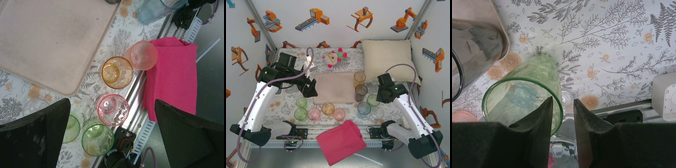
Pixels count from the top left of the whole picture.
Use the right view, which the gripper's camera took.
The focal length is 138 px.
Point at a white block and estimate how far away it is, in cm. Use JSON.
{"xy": [664, 94], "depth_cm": 24.8}
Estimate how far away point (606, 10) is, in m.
0.221
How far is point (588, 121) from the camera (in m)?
0.082
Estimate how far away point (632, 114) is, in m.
0.306
